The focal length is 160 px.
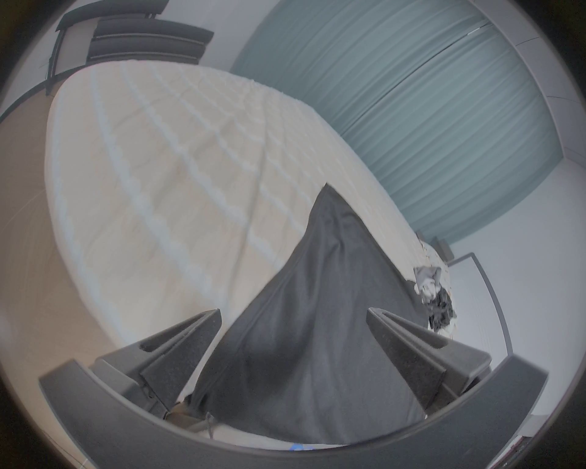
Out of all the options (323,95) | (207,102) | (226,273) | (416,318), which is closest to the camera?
(226,273)

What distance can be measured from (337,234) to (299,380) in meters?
0.231

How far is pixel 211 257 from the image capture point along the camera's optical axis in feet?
0.450

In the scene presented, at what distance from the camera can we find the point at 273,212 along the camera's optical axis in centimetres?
21.8

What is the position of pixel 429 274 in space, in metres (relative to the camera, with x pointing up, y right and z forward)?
(-0.177, 0.620, 0.561)

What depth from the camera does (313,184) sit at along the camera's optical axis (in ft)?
1.119

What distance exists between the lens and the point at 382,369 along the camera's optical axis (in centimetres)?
19.6

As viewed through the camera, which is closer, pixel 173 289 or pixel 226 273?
pixel 173 289

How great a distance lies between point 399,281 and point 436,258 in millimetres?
1123

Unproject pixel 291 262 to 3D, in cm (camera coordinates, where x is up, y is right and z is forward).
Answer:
(-3.4, 0.0, 19.0)

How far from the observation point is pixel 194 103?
22.2 centimetres

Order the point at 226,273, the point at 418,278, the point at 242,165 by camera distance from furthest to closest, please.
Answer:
the point at 418,278 → the point at 242,165 → the point at 226,273

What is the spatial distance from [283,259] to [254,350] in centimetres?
10.4

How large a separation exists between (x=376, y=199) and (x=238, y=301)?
2.549ft

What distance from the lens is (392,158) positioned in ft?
4.172

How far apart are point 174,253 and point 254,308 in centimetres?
8.6

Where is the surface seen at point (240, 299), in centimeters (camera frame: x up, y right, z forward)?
(-5.9, -4.6, 13.6)

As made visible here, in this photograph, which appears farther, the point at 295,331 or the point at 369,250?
the point at 369,250

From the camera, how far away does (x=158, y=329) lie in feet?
0.277

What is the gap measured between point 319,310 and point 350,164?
747 mm

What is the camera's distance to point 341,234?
0.970 feet

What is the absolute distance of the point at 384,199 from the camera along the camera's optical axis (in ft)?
2.872
